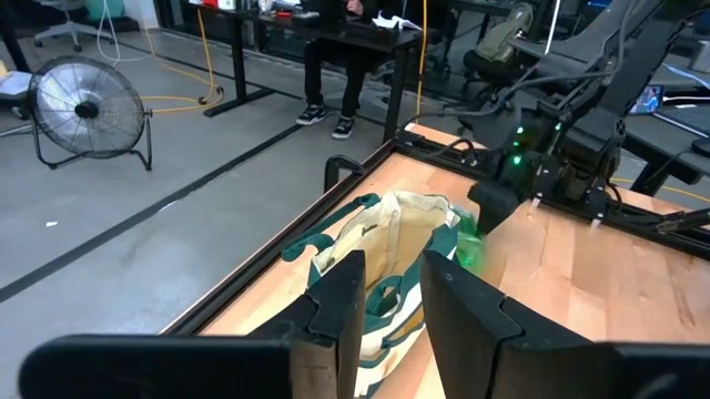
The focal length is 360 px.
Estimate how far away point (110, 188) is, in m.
2.004
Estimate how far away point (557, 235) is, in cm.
63.2
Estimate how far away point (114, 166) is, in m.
2.181
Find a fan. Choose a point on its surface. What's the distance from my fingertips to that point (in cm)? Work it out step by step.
Where the fingertips would meet: at (391, 265), depth ≈ 11.0 cm
Fan: at (90, 114), depth ≈ 200.7 cm
Forward = object depth - fingertip depth = 200.7 - 11.0 = 189.7 cm
Right of the fingertips ≈ -152.4 cm
Down from the fingertips ≈ -51.9 cm
Straight-line distance = √(forward² + right² + down²) = √(189.7² + (-152.4)² + (-51.9)²) = 248.8 cm
